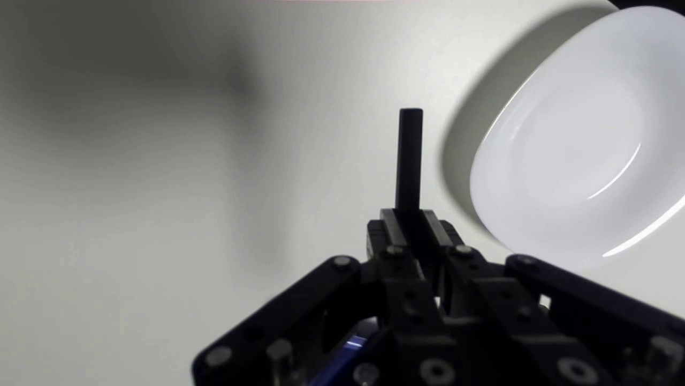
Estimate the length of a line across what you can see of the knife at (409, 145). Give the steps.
Real size ≈ 4.7 cm
Edge pixels: (406, 213), (411, 108)
Size in the image = √((411 − 406)² + (213 − 108)²) = 105 px
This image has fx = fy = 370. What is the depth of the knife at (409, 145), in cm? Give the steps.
Depth = focal length × real size / size in the image = 370 × 4.7 / 105 = 16.6 cm
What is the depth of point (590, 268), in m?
0.395
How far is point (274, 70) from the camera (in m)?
0.292
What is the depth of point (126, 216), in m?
0.334
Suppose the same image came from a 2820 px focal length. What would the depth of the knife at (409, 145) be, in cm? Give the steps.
Depth = focal length × real size / size in the image = 2820 × 4.7 / 105 = 126.2 cm
